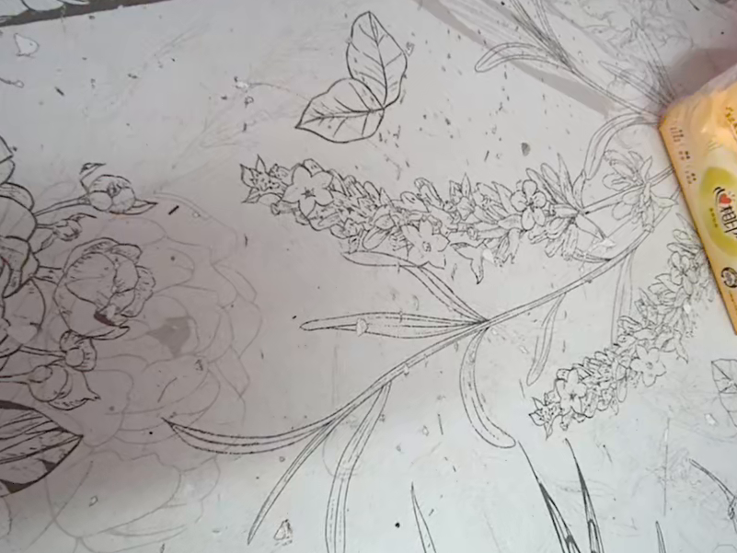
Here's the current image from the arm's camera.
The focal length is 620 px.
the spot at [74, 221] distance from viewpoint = 21.9 cm
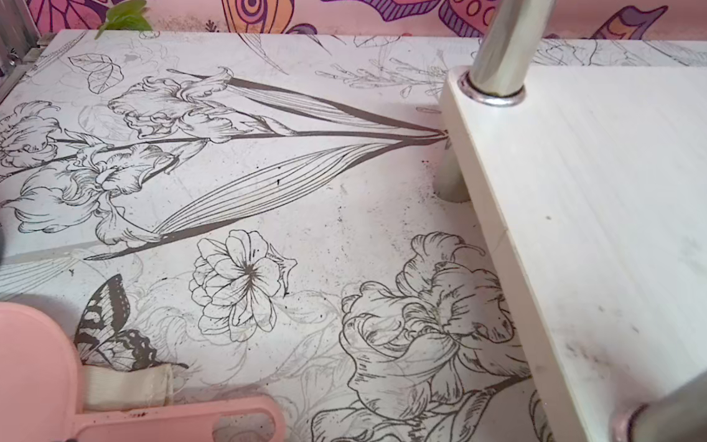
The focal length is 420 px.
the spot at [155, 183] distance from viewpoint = 24.4 cm
